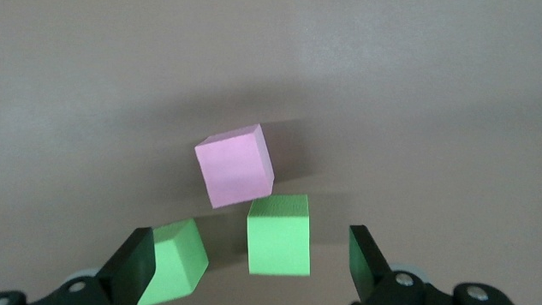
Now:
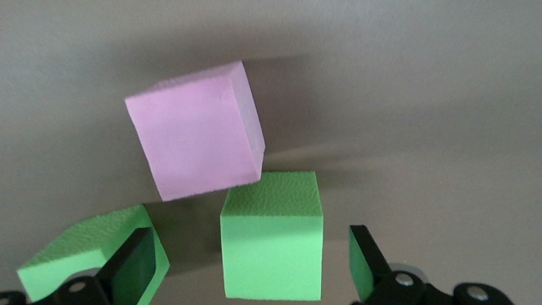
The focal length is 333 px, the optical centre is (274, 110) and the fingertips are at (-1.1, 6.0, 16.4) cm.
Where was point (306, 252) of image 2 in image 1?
[299, 241]
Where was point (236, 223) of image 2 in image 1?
[257, 222]
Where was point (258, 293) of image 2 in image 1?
[270, 270]
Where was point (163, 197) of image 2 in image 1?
[214, 205]
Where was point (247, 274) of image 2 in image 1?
[263, 256]
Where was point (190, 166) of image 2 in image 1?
[230, 186]
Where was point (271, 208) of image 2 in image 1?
[278, 213]
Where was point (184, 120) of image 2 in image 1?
[228, 159]
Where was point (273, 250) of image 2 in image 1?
[279, 240]
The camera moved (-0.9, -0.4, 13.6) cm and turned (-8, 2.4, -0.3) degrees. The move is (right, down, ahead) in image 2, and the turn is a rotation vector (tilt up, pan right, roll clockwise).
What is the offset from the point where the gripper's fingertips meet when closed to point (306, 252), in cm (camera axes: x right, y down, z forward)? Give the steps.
In image 1: (299, 241)
Lens distortion: small
With the camera's turn undone = (299, 241) rotated by (8, -2.4, 0.3) degrees = (284, 190)
Shift in y = 190 - 252 = -62 px
Pixels from centre = 190 - 110 = 80 px
Depth = (focal length · move down - pixels from centre · move ahead) / shift = (333 · (-0.4) - 80 · 13.6) / (-62) = (-133.2 - 1088) / (-62) = -1221.2 / (-62) = 19.7 cm
Right of the camera = (x - centre x) · depth / focal length = (306 - 274) · 19.7 / 333 = 1.9 cm
Down from the camera = (y - centre y) · depth / focal length = (252 - 110) · 19.7 / 333 = 8.4 cm
Offset = (right, down, depth) - fingertips = (1.9, 8.4, 19.7) - (-1.1, 6.0, 16.4) = (3.0, 2.4, 3.3) cm
Between the fingers? no
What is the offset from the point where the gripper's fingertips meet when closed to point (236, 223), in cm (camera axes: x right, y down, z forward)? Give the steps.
In image 1: (257, 222)
Lens distortion: small
With the camera's turn undone = (257, 222) rotated by (8, -2.4, 0.3) degrees = (243, 172)
Shift in y = 172 - 223 = -51 px
Pixels from centre = 172 - 110 = 62 px
Depth = (focal length · move down - pixels from centre · move ahead) / shift = (333 · (-0.4) - 62 · 13.6) / (-51) = (-133.2 - 843.2) / (-51) = -976.4 / (-51) = 19.1 cm
Right of the camera = (x - centre x) · depth / focal length = (236 - 274) · 19.1 / 333 = -2.2 cm
Down from the camera = (y - centre y) · depth / focal length = (223 - 110) · 19.1 / 333 = 6.5 cm
Offset = (right, down, depth) - fingertips = (-2.2, 6.5, 19.1) - (-1.1, 6.0, 16.4) = (-1.1, 0.5, 2.7) cm
Between the fingers? no
